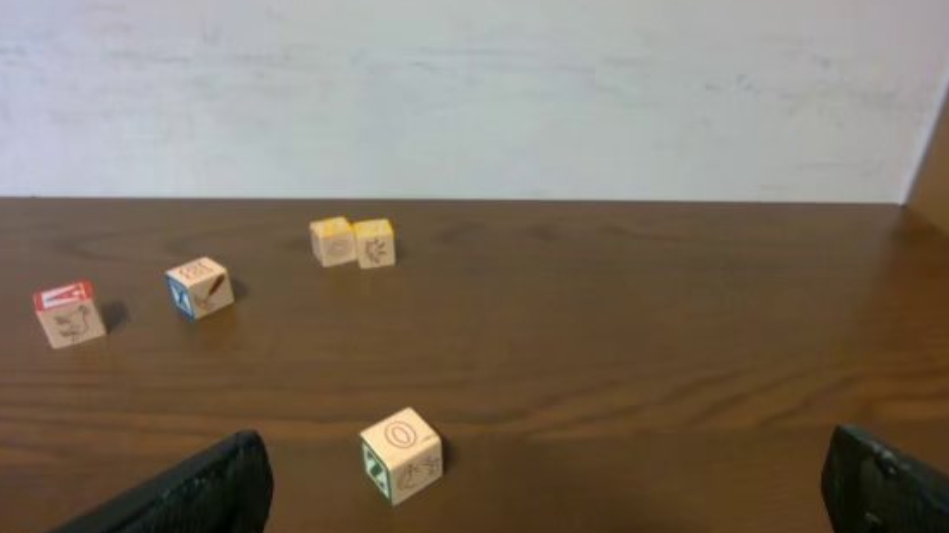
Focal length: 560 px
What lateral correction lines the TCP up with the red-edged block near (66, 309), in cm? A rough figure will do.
31 cm left
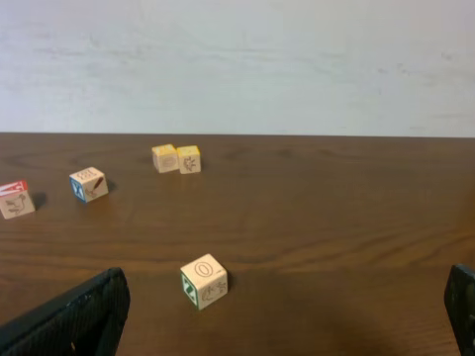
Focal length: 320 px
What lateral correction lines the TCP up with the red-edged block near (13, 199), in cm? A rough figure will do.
30 cm left
